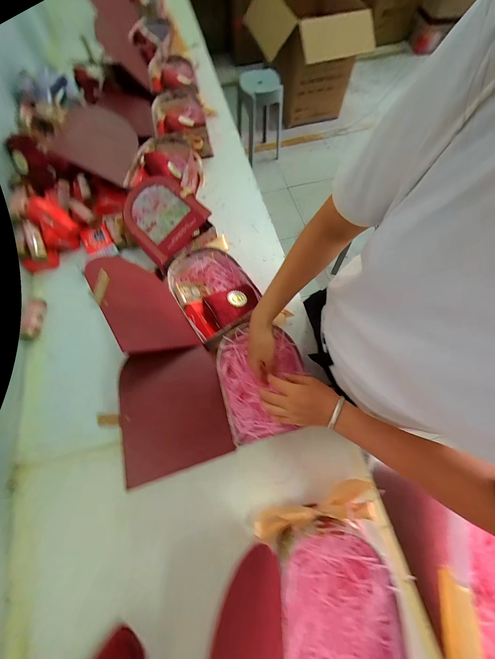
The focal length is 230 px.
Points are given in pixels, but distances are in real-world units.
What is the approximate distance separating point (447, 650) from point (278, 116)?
254.0cm

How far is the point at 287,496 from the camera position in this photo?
45.1 cm

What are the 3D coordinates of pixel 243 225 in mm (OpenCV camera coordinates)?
(-12, -304, 675)

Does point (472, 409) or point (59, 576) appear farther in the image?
point (59, 576)

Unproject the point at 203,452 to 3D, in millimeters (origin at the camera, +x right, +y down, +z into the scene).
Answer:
(-72, 205, 382)

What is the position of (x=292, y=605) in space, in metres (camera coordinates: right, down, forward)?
(0.068, 0.419, 0.348)

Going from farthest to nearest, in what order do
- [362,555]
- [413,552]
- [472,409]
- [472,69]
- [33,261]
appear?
[33,261] → [413,552] → [362,555] → [472,409] → [472,69]

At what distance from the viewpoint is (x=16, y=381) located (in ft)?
1.70

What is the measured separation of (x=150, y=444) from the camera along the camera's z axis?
355mm

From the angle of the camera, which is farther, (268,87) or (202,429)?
(268,87)

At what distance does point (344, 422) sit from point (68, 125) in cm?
116.1

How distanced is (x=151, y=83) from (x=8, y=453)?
1202 mm

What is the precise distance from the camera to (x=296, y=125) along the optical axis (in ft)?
6.32

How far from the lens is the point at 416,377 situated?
22.1 cm

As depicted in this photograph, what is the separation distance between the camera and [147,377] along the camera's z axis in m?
0.40

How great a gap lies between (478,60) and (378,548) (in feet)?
2.07

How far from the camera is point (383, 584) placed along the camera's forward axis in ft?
1.12

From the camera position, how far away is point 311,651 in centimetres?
33.6

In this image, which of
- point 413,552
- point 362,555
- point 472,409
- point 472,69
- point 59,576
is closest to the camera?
point 472,69

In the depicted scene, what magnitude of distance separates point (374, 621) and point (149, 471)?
1.326 feet

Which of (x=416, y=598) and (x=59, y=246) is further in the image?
(x=59, y=246)

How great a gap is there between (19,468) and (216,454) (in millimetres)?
421

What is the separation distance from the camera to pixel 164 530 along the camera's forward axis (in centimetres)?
46.2
